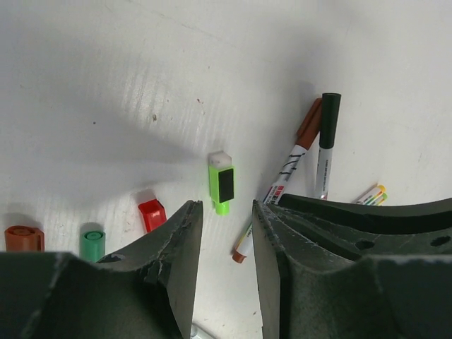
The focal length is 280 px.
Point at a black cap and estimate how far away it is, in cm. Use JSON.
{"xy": [330, 99], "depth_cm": 18.3}
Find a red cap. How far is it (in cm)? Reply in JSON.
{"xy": [152, 211], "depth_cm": 15.0}
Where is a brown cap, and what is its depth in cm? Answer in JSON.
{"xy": [21, 238], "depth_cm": 12.0}
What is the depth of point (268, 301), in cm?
8.9
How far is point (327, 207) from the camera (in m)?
0.182
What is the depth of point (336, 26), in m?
0.190
